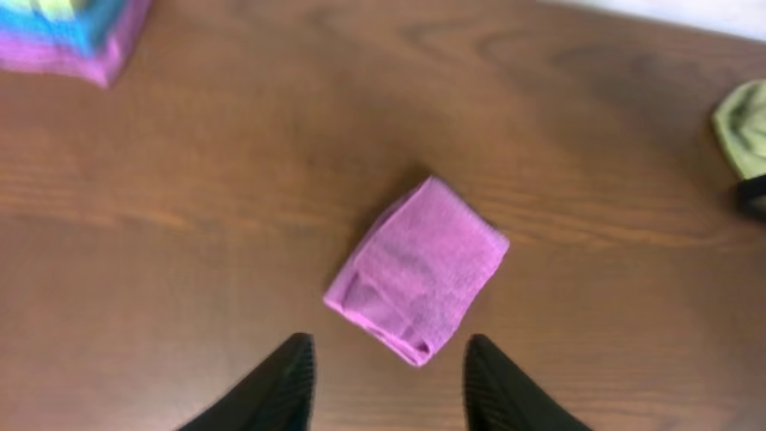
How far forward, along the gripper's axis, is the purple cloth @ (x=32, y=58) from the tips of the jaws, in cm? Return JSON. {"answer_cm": 30.0}
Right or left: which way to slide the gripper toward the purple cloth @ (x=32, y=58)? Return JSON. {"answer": "left"}
